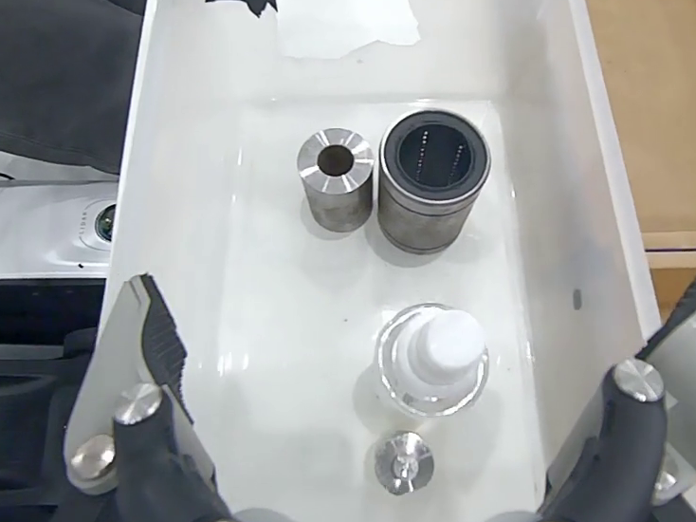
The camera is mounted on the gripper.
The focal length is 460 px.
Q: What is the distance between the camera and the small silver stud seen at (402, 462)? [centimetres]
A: Approximately 18.4cm.
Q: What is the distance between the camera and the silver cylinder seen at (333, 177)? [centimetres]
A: Approximately 22.6cm.
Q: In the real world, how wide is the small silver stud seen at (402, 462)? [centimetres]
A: Approximately 2.5cm.
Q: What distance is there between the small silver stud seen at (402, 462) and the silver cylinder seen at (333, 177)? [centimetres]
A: Approximately 13.4cm.
